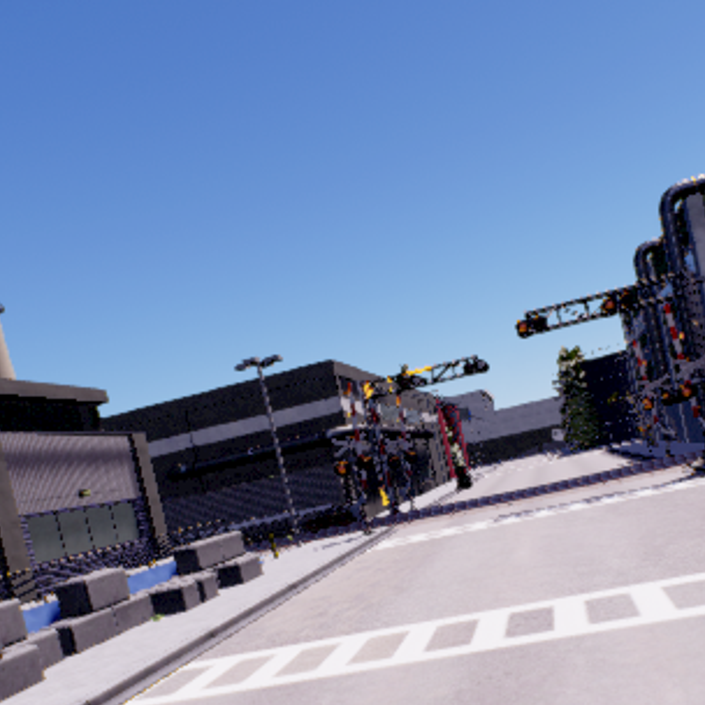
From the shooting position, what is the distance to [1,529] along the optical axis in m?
21.0

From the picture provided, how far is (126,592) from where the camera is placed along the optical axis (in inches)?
837

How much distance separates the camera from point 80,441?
85.8 ft

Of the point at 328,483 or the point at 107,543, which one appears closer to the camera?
the point at 107,543

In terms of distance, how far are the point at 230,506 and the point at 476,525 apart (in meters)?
19.6

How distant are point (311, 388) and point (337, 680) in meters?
39.3

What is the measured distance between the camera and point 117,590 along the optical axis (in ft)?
68.5

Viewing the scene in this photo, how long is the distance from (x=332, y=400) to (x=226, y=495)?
9442mm

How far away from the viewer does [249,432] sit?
5127cm

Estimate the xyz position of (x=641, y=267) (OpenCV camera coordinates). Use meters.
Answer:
(22.88, -6.12, 59.47)

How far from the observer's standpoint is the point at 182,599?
2232 centimetres

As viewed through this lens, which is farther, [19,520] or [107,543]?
[107,543]

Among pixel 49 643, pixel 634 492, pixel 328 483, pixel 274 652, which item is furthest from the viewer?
pixel 328 483

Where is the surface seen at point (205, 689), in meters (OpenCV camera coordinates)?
(-2.67, 6.13, 12.66)

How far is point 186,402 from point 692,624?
45.5m

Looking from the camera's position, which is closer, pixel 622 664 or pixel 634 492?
pixel 622 664

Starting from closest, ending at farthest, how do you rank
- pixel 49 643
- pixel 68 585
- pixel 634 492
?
pixel 49 643 < pixel 68 585 < pixel 634 492

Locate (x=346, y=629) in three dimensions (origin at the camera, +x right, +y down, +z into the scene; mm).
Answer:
(-124, 6027, 15197)

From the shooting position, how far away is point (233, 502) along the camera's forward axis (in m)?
46.0

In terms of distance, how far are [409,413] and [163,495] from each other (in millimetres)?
30271

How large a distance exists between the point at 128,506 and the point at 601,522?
17189 mm

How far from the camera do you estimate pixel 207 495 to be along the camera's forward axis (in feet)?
153

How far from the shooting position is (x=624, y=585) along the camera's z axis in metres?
13.4
